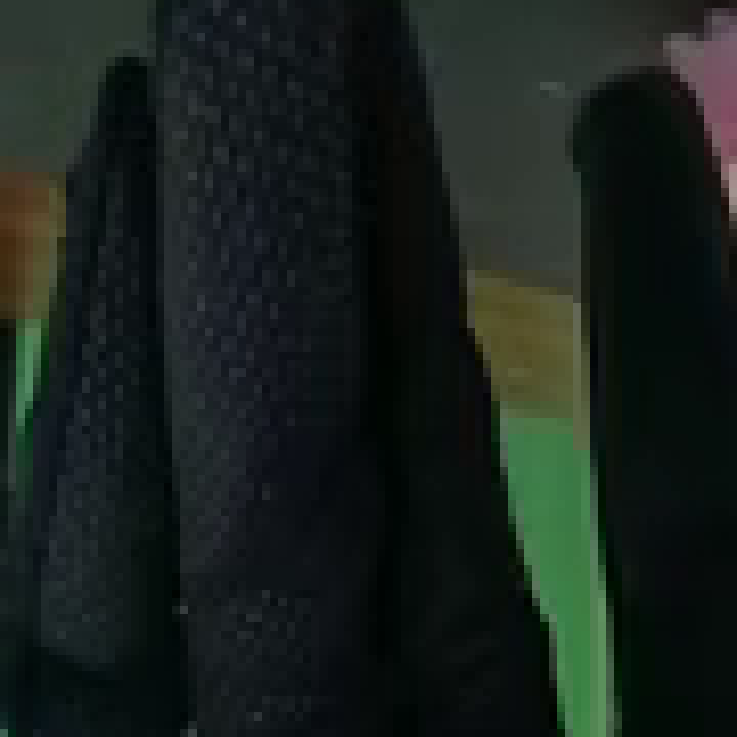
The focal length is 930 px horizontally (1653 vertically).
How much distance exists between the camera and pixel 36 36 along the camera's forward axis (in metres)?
0.23

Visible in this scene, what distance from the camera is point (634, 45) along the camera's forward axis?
204 mm

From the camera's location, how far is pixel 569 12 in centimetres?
19.9

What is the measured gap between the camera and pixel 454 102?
23.0 cm

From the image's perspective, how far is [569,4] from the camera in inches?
7.76

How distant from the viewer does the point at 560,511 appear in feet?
4.35
